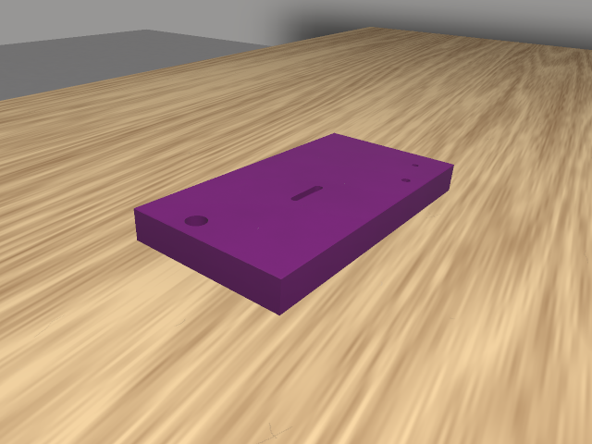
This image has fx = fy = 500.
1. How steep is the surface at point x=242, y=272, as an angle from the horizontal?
90°.
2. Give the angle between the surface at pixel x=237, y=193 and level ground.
0°.
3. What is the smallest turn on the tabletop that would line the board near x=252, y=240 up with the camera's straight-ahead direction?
36°.
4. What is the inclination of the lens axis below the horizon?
27°.
